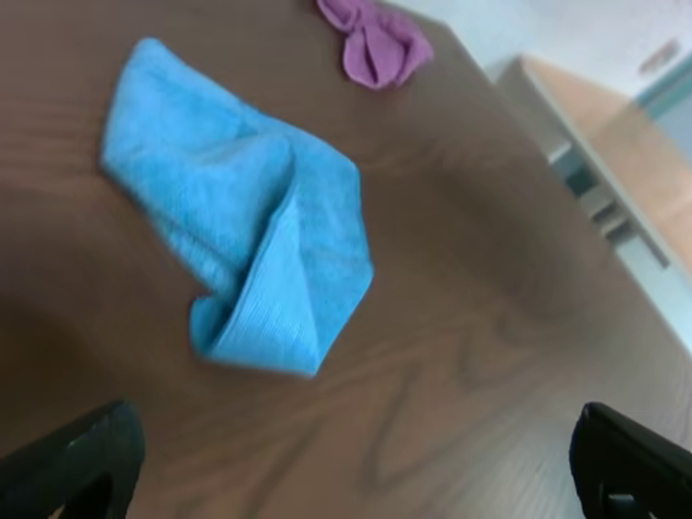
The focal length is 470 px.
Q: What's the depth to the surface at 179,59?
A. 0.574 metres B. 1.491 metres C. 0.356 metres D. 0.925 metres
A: C. 0.356 metres
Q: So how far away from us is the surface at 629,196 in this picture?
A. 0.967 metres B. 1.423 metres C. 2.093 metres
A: A. 0.967 metres
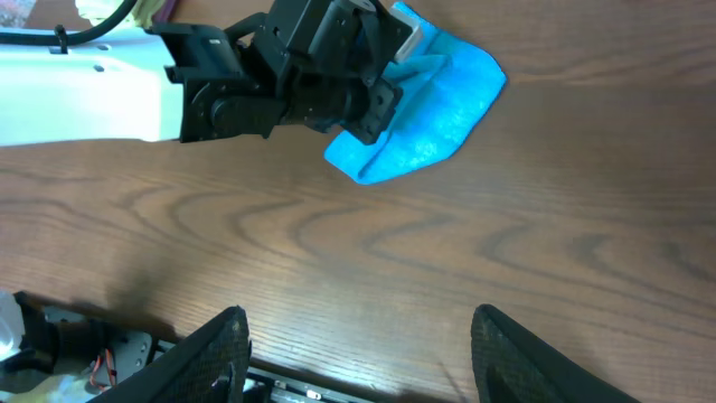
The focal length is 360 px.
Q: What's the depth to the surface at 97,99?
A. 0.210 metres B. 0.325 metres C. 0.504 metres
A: A. 0.210 metres
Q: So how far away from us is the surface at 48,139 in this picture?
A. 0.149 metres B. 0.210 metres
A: B. 0.210 metres
